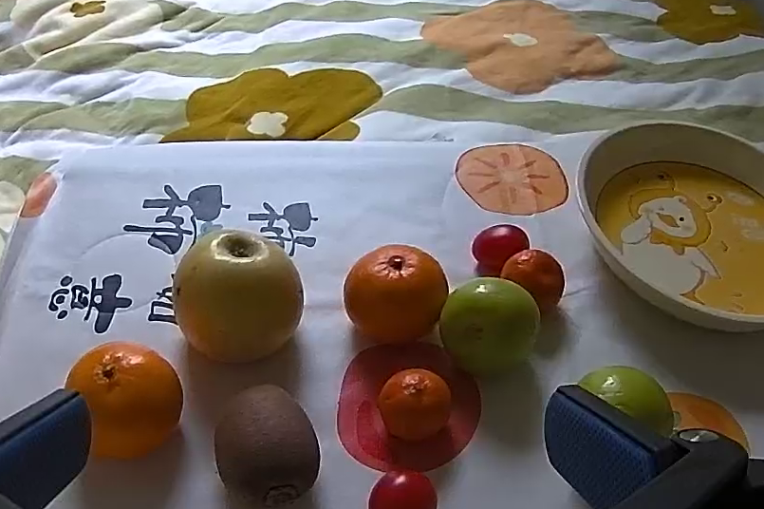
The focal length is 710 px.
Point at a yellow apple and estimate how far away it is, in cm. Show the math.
Pixel: (239, 295)
Edges: (237, 228), (237, 363)
Apparent span = 363 - 228 = 135 px
True span ≈ 7.4 cm
Distance from the camera = focal length × true span / apparent span = 710 × 7.4 / 135 = 38.9 cm
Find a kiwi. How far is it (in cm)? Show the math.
Pixel: (268, 443)
Edges: (215, 451), (318, 439)
Apparent span = √((318 - 215)² + (451 - 439)²) = 104 px
True span ≈ 5.0 cm
Distance from the camera = focal length × true span / apparent span = 710 × 5.0 / 104 = 34.1 cm
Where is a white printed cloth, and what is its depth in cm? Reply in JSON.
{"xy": [519, 507], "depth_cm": 32.4}
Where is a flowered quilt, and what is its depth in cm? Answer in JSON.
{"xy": [291, 32], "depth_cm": 106.1}
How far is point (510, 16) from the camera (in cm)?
106.6
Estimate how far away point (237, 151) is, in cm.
54.4
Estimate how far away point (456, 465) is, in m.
0.344
